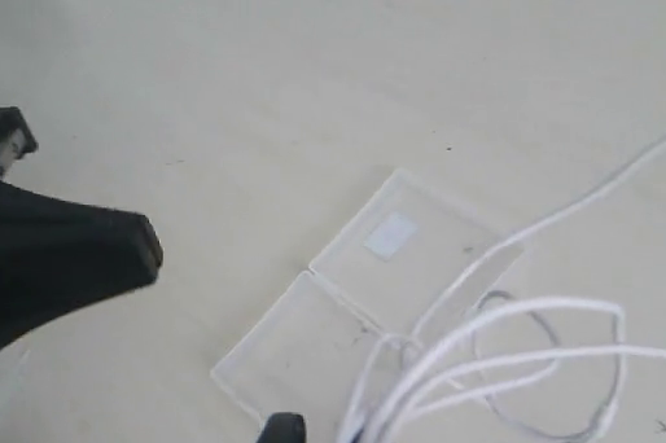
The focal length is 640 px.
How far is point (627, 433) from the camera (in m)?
0.313
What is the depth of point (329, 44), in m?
0.536
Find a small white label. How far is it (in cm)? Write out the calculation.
Position in the image: (397, 229)
Edge pixels: (374, 252), (408, 218)
Span in pixels = sqrt((408 - 374)^2 + (252 - 218)^2) = 48 px
Real span ≈ 3.3 cm
Distance from the camera = focal length * real span / span in pixels = 640 * 3.3 / 48 = 44.0 cm
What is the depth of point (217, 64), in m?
0.591
